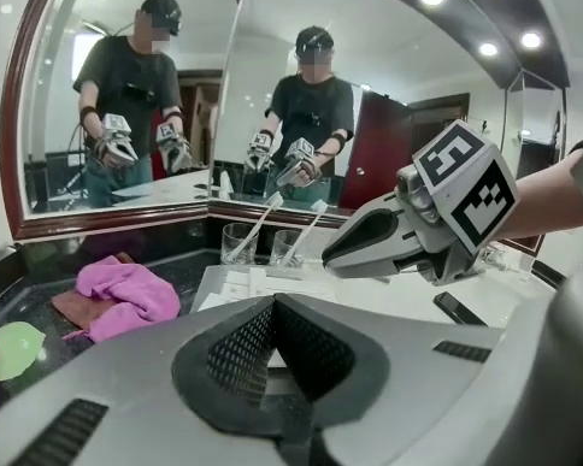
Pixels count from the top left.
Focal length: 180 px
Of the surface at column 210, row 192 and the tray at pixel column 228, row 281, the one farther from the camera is the surface at column 210, row 192.
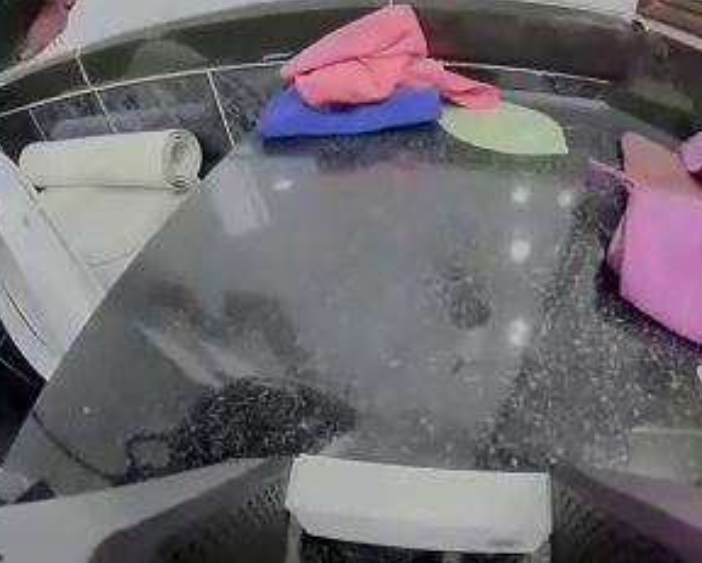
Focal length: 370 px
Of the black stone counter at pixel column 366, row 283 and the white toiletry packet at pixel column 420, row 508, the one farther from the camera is the black stone counter.
